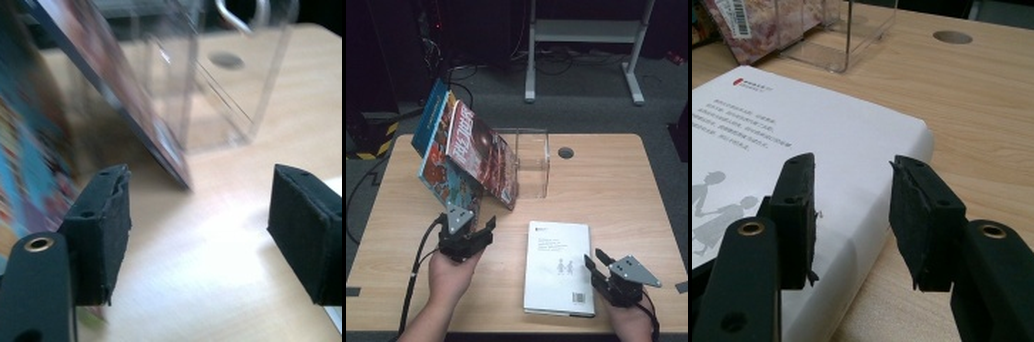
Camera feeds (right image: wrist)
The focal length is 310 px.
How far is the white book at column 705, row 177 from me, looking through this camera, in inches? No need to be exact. ~5 in
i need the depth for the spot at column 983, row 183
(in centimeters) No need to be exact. ~21 cm
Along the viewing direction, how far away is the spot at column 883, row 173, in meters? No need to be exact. ~0.15 m
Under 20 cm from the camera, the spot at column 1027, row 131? No
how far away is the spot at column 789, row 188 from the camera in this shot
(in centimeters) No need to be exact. ~7 cm
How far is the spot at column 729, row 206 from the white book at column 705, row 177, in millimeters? ~23 mm
